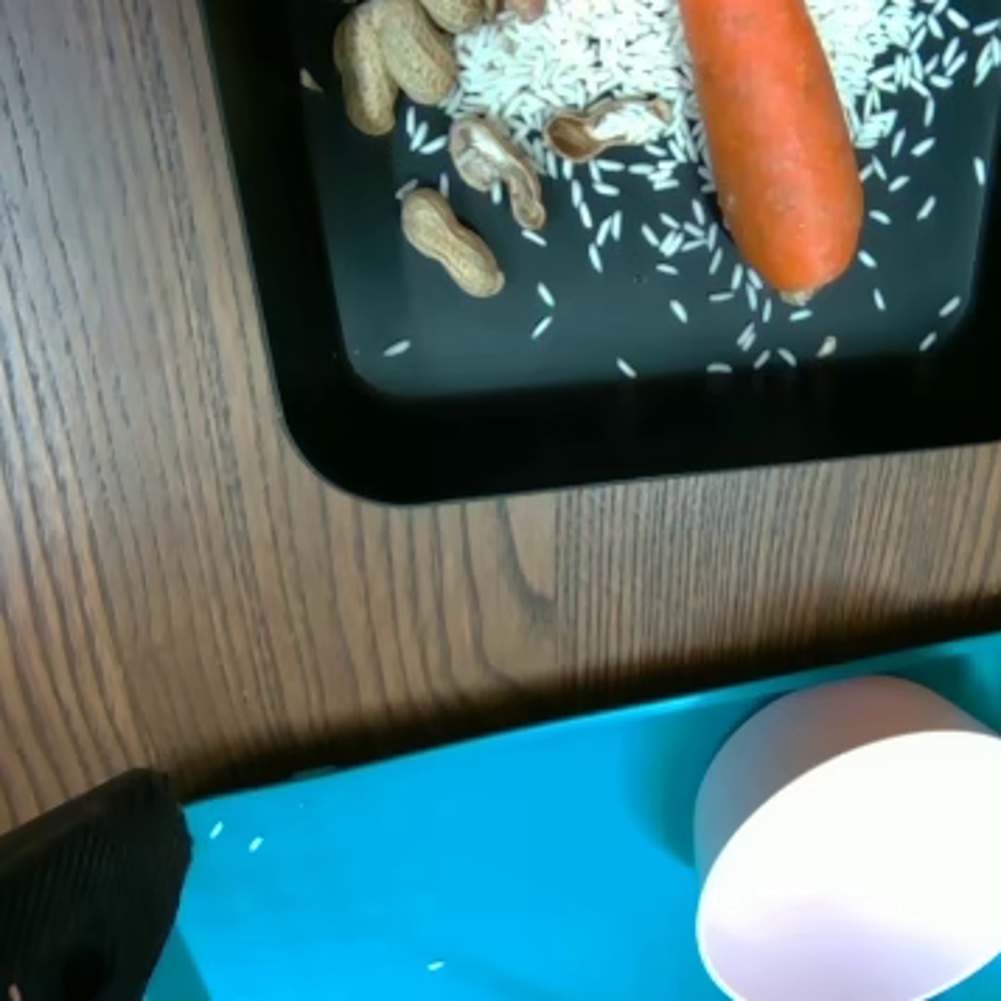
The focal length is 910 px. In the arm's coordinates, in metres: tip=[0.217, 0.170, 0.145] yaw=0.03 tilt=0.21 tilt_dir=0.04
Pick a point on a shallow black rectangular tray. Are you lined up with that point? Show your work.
Shallow black rectangular tray: pixel (494, 416)
Where the gripper would land: (490, 374)
Gap right in the image ≈ 0.001 m
Gap up in the image ≈ -0.010 m
Image right, in the arm's axes = (cos(yaw), sin(yaw)) = (cos(0.03), sin(0.03)) = (1.000, 0.030)
Image up, in the arm's axes = (-sin(yaw), cos(yaw)) = (-0.030, 1.000)
Move = gap right × image right + gap up × image up = 0.001 × (1.000, 0.030) + (-0.010) × (-0.030, 1.000) = (0.001, -0.010) m
Goal = tip + move = (0.217, 0.170) + (0.001, -0.010) = (0.218, 0.160) m
Length of the move = √(0.001² + (-0.010)²) = 0.010 m
Lined up (within 0.02 m)? 0.010 < 0.02, so yes
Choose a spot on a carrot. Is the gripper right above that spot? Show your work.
Carrot: pixel (775, 121)
Where the gripper would land: (490, 374)
Gap right in the image ≈ 0.060 m
Gap up in the image ≈ 0.060 m
Image right, in the arm's axes = (cos(yaw), sin(yaw)) = (cos(0.03), sin(0.03)) = (1.000, 0.030)
Image up, in the arm's axes = (-sin(yaw), cos(yaw)) = (-0.030, 1.000)
Move = gap right × image right + gap up × image up = 0.060 × (1.000, 0.030) + 0.060 × (-0.030, 1.000) = (0.058, 0.062) m
Goal = tip + move = (0.217, 0.170) + (0.058, 0.062) = (0.275, 0.232) m
Length of the move = √(0.058² + 0.062²) = 0.085 m
Lined up (within 0.02 m)? 0.085 ≥ 0.02, so no
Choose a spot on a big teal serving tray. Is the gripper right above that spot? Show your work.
Big teal serving tray: pixel (458, 873)
Where the gripper would land: (490, 374)
Gap right in the image ≈ -0.019 m
Gap up in the image ≈ -0.172 m
Image right, in the arm's axes = (cos(yaw), sin(yaw)) = (cos(0.03), sin(0.03)) = (1.000, 0.030)
Image up, in the arm's axes = (-sin(yaw), cos(yaw)) = (-0.030, 1.000)
Move = gap right × image right + gap up × image up = -0.019 × (1.000, 0.030) + (-0.172) × (-0.030, 1.000) = (-0.014, -0.173) m
Goal = tip + move = (0.217, 0.170) + (-0.014, -0.173) = (0.203, -0.003) m
Length of the move = √((-0.014)² + (-0.173)²) = 0.174 m
Lined up (within 0.02 m)? 0.174 ≥ 0.02, so no
